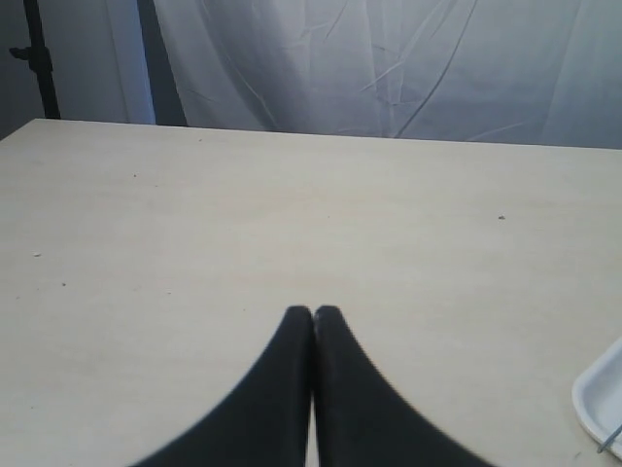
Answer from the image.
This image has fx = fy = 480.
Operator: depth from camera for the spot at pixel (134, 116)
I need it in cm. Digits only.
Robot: 102.9
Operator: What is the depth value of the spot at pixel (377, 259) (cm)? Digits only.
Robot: 43.6
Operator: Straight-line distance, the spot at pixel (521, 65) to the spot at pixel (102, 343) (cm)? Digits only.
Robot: 70.6
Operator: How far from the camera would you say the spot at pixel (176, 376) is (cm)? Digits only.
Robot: 32.3
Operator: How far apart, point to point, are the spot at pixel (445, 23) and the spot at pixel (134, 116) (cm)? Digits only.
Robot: 65.8
